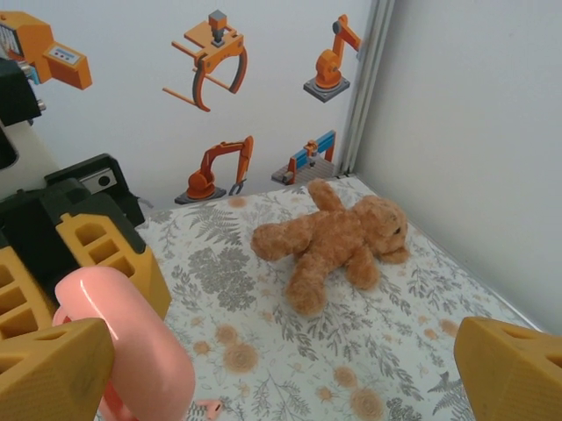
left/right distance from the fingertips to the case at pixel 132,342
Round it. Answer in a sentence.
The left/right displacement of the case at pixel 132,342 relative to the tool tip is 5 cm to the left.
